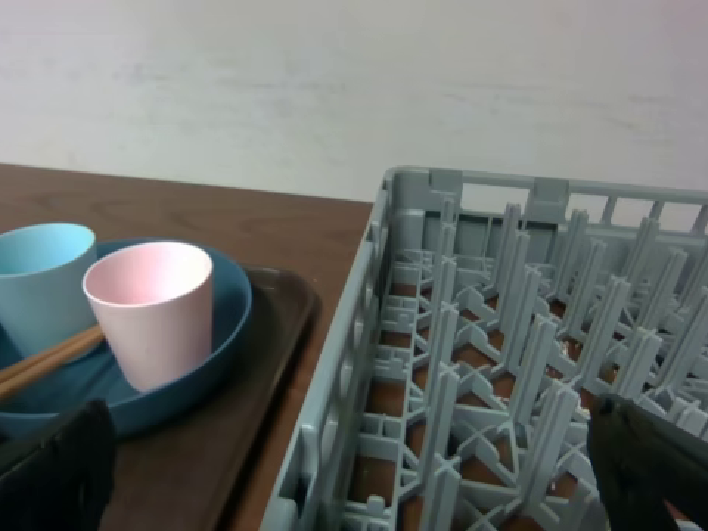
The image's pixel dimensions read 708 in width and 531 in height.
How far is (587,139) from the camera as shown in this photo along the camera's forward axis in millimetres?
542

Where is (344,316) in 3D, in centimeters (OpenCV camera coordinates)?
(-0.5, 2.6, 24.3)

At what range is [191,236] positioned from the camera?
528 mm

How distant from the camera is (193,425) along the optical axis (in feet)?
1.00

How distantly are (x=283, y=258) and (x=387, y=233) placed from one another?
0.13m

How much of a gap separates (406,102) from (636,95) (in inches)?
9.61

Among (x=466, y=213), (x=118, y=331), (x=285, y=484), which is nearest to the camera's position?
(x=285, y=484)

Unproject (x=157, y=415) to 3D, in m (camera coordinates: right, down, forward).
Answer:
(-0.118, 0.090, 0.282)

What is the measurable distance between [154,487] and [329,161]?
0.44 m

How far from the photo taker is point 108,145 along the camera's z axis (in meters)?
0.67

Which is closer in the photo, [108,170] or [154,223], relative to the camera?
[154,223]

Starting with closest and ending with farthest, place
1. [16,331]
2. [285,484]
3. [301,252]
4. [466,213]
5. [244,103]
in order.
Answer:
1. [285,484]
2. [16,331]
3. [466,213]
4. [301,252]
5. [244,103]

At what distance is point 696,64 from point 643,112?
0.201 ft

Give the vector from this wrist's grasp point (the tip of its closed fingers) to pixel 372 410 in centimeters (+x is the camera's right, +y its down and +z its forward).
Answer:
(1.5, 6.2, 22.4)

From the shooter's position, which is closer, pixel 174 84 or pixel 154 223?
pixel 154 223

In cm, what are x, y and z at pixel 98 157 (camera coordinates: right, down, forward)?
(-37.0, -15.7, 67.7)

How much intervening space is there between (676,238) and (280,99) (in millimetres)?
448

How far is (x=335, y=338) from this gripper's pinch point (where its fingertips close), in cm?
13.3

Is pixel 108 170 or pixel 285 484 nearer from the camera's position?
pixel 285 484

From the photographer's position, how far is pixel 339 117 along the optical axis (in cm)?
58.4

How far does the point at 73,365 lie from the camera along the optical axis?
1.098 feet

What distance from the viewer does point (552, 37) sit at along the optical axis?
0.50m

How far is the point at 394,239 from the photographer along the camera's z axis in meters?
0.47

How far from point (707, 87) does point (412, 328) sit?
40.9cm

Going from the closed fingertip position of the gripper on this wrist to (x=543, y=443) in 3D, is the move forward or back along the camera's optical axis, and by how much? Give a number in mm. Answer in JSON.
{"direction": "forward", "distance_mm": 139}

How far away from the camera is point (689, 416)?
0.21 m

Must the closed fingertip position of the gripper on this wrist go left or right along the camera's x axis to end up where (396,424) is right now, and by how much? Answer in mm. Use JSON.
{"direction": "right", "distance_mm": 28}
